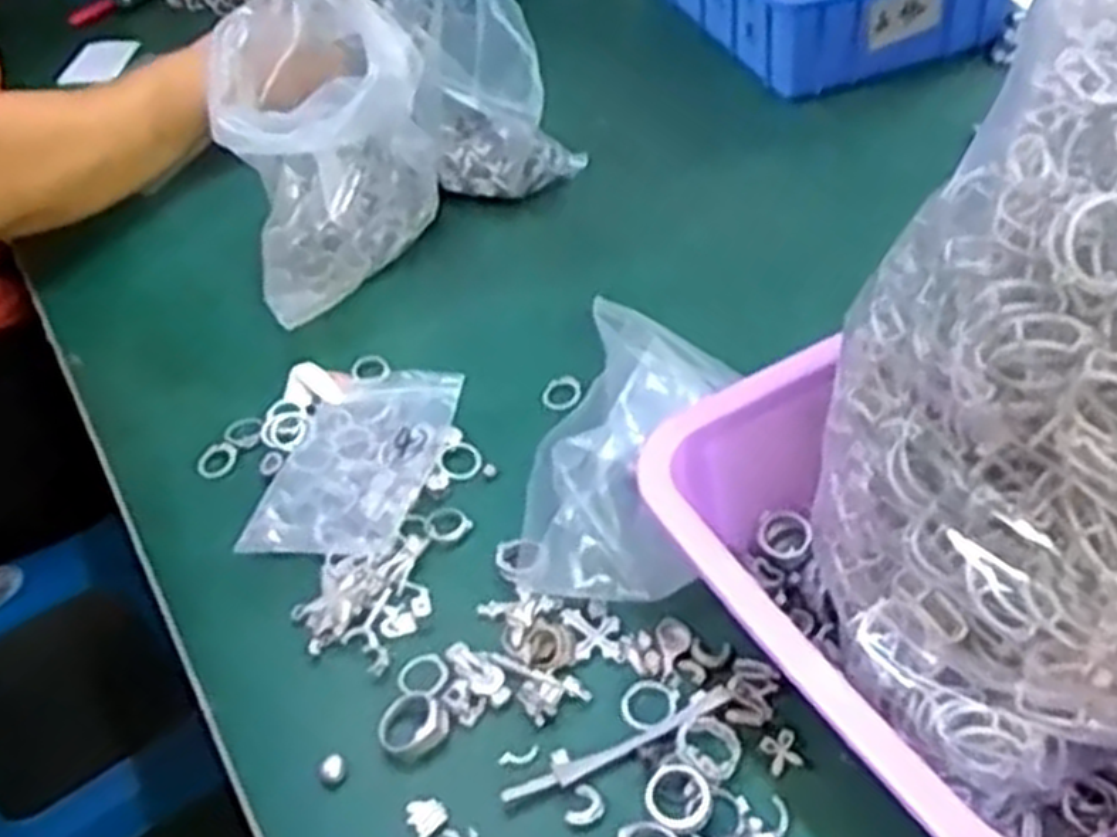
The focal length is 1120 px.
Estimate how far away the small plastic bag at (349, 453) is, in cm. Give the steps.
Edges: (235, 550), (460, 377)
Physical span ≈ 14.0 cm
Apparent span = √((460 - 235)² + (550 - 377)²) = 284 px
Depth = focal length · physical span / apparent span = 1120 · 14.0 / 284 = 55.2 cm
